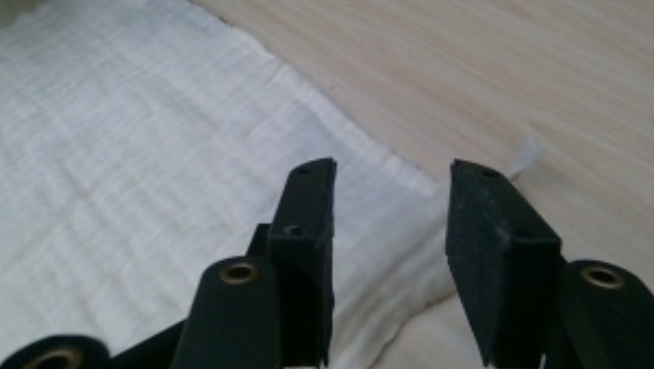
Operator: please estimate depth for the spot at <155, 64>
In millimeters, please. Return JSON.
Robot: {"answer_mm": 241}
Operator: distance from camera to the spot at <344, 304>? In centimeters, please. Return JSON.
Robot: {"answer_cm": 16.6}
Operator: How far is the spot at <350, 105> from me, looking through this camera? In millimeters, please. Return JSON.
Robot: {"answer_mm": 211}
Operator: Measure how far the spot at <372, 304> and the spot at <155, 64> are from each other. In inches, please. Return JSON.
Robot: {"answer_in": 6.5}
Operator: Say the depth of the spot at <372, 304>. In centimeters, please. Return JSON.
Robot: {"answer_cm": 16.4}
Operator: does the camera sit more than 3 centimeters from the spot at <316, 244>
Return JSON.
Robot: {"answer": true}
